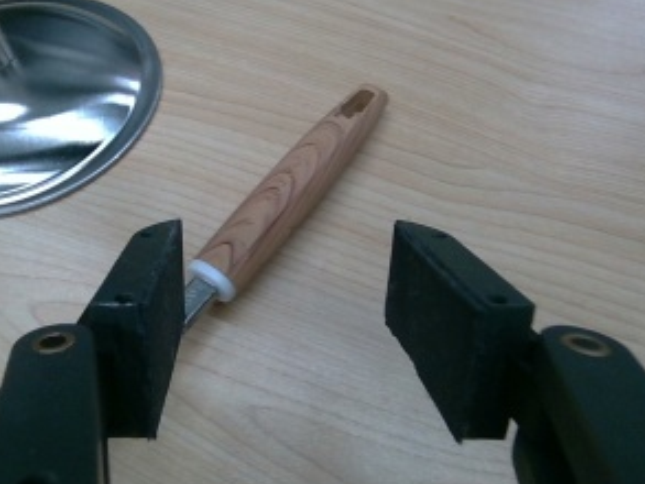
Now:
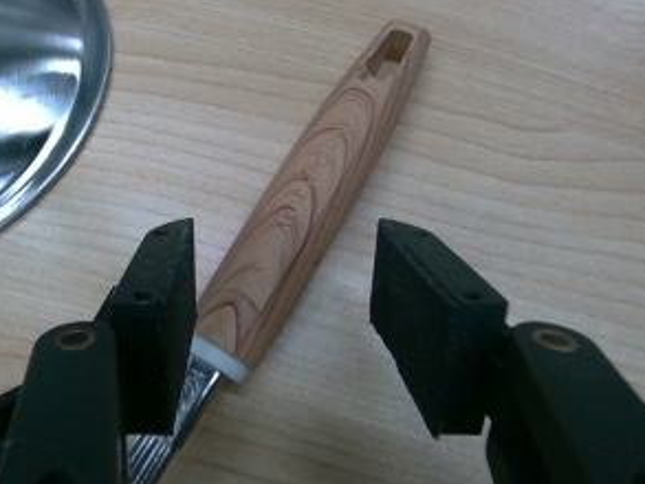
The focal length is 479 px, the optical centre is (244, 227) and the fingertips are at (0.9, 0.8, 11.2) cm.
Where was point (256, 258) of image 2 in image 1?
[249, 216]
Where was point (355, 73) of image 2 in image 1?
[332, 113]
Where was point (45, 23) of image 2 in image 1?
[114, 68]
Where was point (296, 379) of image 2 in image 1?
[273, 316]
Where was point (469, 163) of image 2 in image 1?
[409, 183]
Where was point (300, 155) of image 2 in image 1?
[286, 159]
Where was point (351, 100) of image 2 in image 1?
[326, 128]
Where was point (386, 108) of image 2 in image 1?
[350, 137]
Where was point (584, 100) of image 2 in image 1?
[496, 150]
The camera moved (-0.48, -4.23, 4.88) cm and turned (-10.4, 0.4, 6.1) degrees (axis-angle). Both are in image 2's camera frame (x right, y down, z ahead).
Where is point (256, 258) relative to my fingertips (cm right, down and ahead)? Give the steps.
In image 1: (249, 216)
Lens distortion: small
Corrected for the turn = (249, 216) rotated by (10.4, -0.4, -6.1) degrees = (240, 128)
Disparity in y = 128 - 258 = -130 px
Pixels from centre = 128 - 227 = -99 px
Depth = (focal length · move down - pixels from centre · move ahead) / disparity = (479 · (-4.23) - (-99) · 4.88) / (-130) = (-2026.17 - (-483.12)) / (-130) = -1543.05 / (-130) = 11.9 cm
Right of the camera = (x - centre x) · depth / focal length = (256 - 244) · 11.9 / 479 = 0.3 cm
Down from the camera = (y - centre y) · depth / focal length = (258 - 227) · 11.9 / 479 = 0.8 cm
Offset = (right, down, depth) - fingertips = (0.3, 0.8, 11.9) - (0.9, 0.8, 11.2) = (-0.6, 0.0, 0.7) cm
Between the fingers? maybe
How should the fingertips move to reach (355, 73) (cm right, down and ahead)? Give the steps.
In image 1: (332, 113)
Lens distortion: small
Corrected for the turn = (332, 113) rotated by (10.4, -0.4, -6.1) degrees = (316, 7)
Disparity in y = 7 - 73 = -66 px
Pixels from centre = 7 - 227 = -220 px
Depth = (focal length · move down - pixels from centre · move ahead) / disparity = (479 · (-4.23) - (-220) · 4.88) / (-66) = (-2026.17 - (-1073.6)) / (-66) = -952.57 / (-66) = 14.4 cm
Right of the camera = (x - centre x) · depth / focal length = (355 - 244) · 14.4 / 479 = 3.3 cm
Down from the camera = (y - centre y) · depth / focal length = (73 - 227) · 14.4 / 479 = -4.6 cm
Offset = (right, down, depth) - fingertips = (3.3, -4.6, 14.4) - (0.9, 0.8, 11.2) = (2.4, -5.4, 3.2) cm
Between the fingers? no
